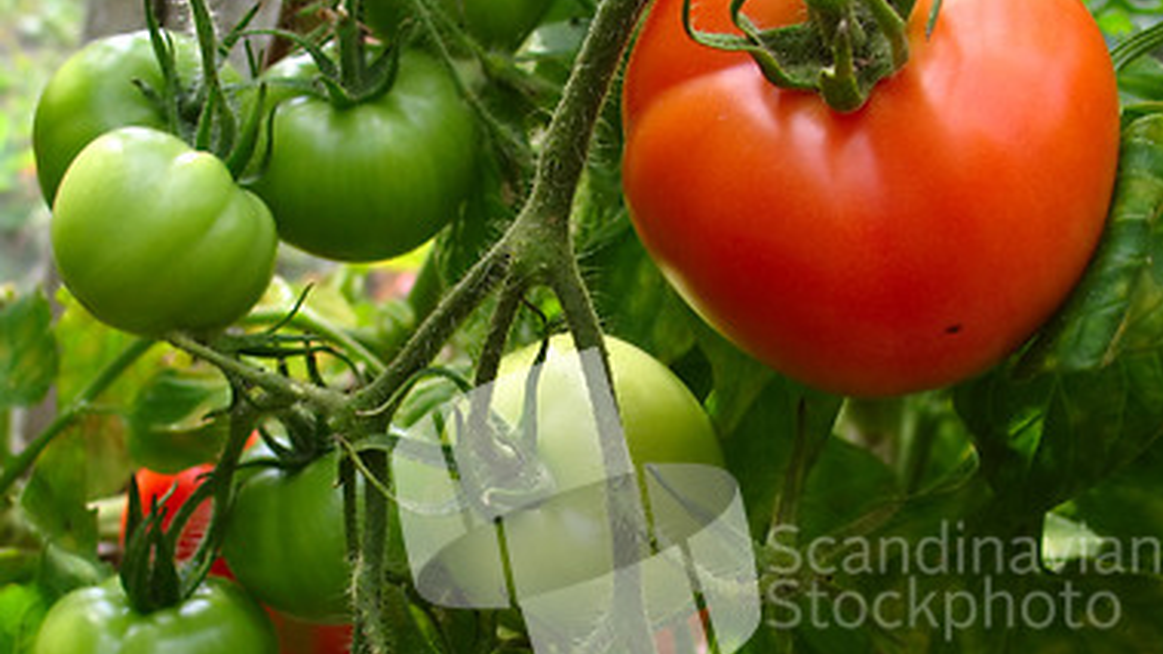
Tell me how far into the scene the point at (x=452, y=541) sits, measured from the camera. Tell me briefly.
I'd estimate 43.2cm.

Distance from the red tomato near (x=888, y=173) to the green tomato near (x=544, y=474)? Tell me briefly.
7.9cm

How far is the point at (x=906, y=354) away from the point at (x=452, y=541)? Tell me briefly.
Looks like 8.7cm.

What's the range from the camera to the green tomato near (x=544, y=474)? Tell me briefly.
It's about 42.1cm away.

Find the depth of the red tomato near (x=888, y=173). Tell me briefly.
About 40.2cm.

